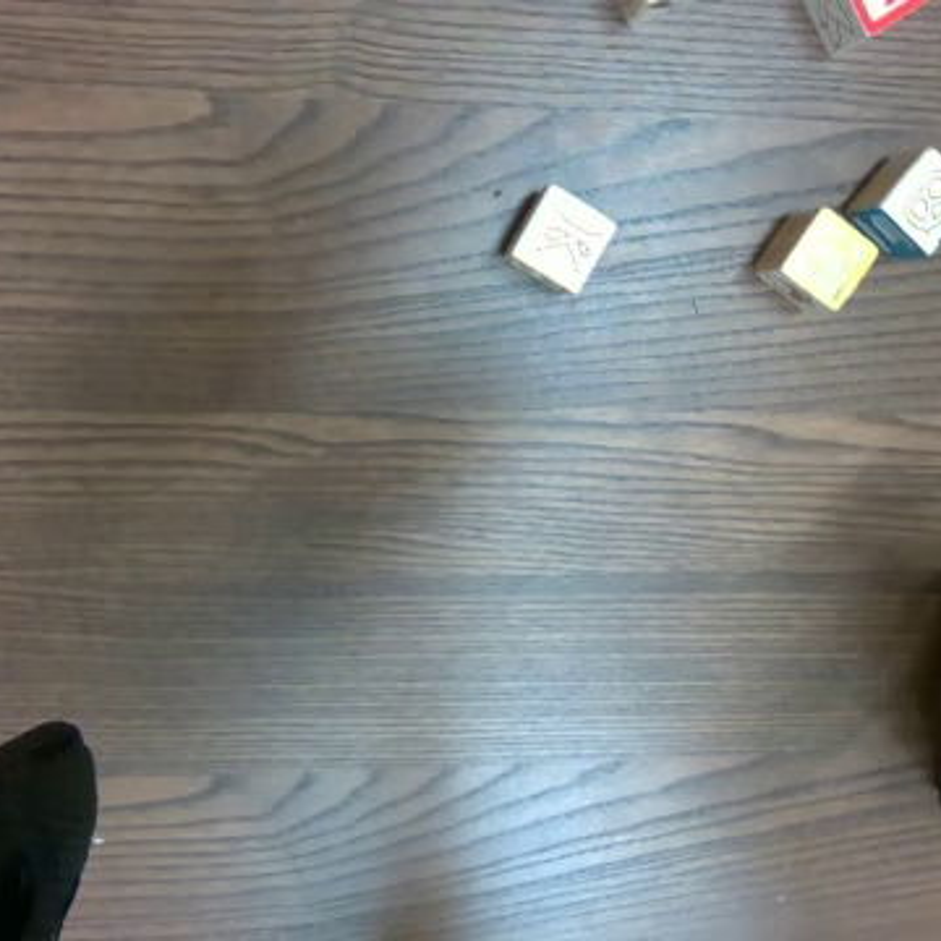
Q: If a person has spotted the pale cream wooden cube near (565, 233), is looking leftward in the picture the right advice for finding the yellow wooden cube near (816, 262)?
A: no
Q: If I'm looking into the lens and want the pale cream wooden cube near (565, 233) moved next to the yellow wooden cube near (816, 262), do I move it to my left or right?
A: left
